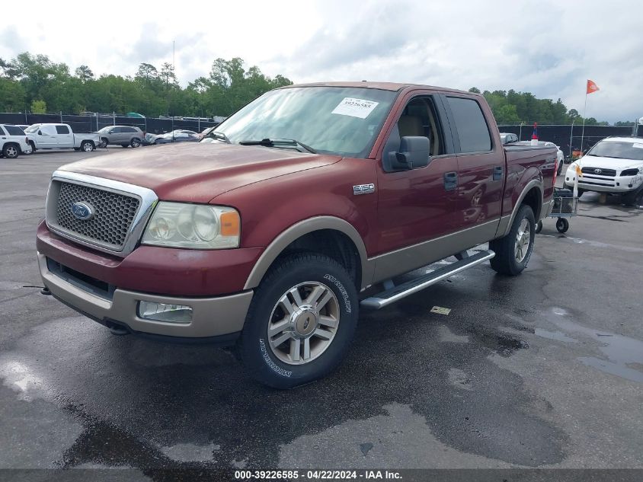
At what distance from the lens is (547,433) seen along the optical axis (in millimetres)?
3159

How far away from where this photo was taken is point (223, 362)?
398 centimetres

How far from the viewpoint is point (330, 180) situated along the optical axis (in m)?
3.57

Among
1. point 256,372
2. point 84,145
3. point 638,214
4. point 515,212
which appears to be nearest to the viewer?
point 256,372

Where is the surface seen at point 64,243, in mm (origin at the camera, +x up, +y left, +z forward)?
(-15, 1659, 3560)

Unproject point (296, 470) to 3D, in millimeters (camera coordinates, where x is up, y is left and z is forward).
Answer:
(-1145, 124, 2754)

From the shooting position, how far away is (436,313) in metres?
5.22

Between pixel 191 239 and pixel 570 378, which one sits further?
pixel 570 378

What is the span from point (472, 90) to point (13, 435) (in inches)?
201

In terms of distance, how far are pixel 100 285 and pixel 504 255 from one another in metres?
4.57

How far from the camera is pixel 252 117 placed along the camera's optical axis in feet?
15.7

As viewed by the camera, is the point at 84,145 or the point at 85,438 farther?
the point at 84,145

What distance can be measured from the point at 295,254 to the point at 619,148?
14956 mm

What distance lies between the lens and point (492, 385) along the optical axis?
3.74 metres

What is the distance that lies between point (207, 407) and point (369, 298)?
1380 millimetres

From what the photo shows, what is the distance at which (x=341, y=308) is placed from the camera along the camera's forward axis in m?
3.68

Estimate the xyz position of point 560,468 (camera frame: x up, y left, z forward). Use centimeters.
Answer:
(-117, -123, 283)

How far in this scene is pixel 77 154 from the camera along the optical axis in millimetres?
30853

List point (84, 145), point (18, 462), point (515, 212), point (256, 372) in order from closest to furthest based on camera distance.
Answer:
point (18, 462) < point (256, 372) < point (515, 212) < point (84, 145)

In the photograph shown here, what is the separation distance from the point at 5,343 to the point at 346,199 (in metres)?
2.81

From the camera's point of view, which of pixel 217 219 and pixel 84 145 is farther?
pixel 84 145

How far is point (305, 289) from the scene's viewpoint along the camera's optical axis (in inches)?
139

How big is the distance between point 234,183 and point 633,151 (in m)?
15.1
